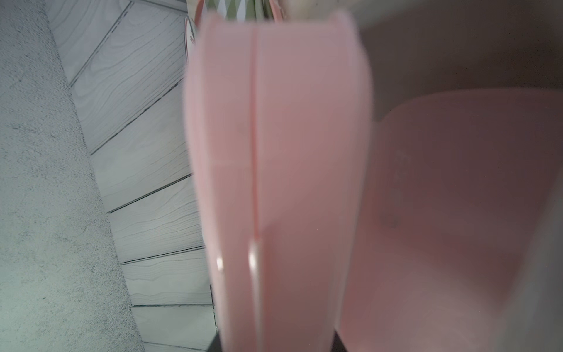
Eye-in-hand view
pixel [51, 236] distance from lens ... 17.4 in
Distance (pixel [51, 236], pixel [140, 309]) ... 11.4 in
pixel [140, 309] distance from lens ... 22.9 in
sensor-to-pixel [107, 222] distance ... 19.9 in
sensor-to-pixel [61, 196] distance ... 17.6 in
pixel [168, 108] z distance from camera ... 18.6 in
